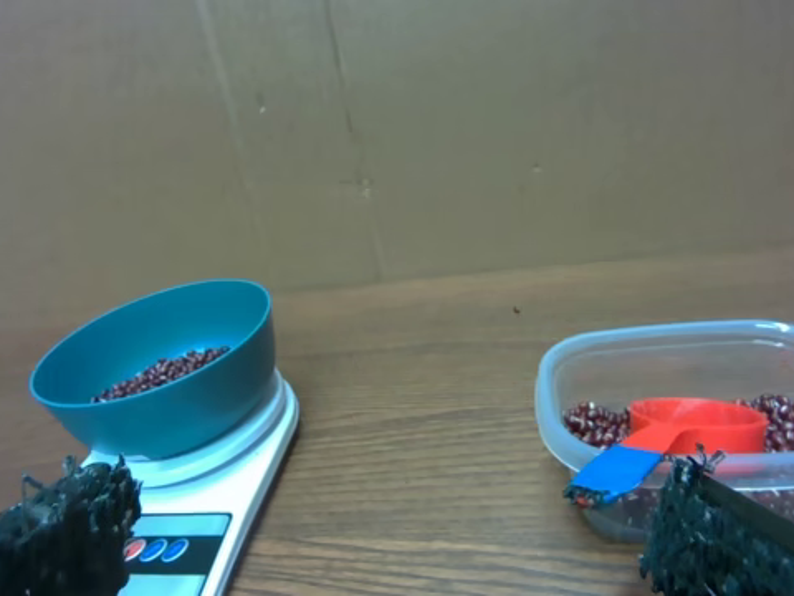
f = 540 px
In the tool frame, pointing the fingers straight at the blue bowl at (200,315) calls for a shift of 17.3 cm to the left and 13.4 cm down.
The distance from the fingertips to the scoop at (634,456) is 16.7 cm.
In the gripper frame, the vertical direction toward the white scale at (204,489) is down.
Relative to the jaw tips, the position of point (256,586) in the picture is lower.
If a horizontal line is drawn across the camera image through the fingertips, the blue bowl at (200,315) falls above it.
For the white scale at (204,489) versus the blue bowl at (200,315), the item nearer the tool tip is the white scale.
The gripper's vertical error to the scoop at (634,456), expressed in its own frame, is 8.4 cm down.
